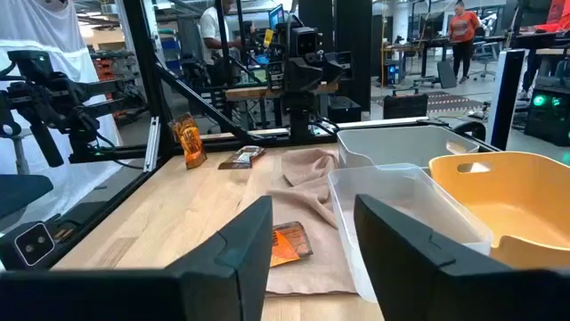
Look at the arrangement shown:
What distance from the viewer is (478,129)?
0.671 meters

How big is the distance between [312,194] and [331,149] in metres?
0.269

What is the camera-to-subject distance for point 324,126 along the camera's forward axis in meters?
0.791

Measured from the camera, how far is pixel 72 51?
9.938 feet

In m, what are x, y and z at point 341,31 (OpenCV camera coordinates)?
(0.506, -1.166, 2.591)

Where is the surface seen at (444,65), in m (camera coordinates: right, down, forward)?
(2.298, -1.369, 4.113)

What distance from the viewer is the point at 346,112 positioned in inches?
90.49

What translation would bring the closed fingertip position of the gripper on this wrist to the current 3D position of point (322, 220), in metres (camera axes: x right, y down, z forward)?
(0.043, 0.068, 0.304)

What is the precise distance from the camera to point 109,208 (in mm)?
513

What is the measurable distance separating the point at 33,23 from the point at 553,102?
16.519 ft

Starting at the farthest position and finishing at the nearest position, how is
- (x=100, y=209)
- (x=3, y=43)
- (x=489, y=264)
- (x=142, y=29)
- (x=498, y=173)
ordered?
1. (x=3, y=43)
2. (x=142, y=29)
3. (x=100, y=209)
4. (x=498, y=173)
5. (x=489, y=264)

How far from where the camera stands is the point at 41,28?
265.7cm

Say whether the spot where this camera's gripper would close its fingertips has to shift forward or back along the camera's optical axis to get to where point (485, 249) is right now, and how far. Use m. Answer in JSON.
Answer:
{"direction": "forward", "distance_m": 0.136}

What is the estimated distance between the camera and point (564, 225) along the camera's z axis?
33.8 cm

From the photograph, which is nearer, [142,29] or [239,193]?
[239,193]

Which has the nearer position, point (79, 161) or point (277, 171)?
point (277, 171)

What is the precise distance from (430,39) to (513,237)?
482.5cm

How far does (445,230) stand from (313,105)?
0.454 metres

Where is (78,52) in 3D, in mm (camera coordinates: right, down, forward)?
(-2276, -1190, 3125)

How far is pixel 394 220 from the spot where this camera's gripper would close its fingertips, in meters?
0.034

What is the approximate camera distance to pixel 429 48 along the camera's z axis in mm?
4263

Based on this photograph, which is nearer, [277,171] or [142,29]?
[277,171]

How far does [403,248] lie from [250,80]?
7.019 ft

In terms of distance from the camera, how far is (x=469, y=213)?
0.285m

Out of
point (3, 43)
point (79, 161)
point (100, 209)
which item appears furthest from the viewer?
point (3, 43)

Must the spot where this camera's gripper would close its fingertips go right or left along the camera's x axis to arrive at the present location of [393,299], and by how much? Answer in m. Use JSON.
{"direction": "right", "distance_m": 0.018}

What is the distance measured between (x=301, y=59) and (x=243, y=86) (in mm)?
1521
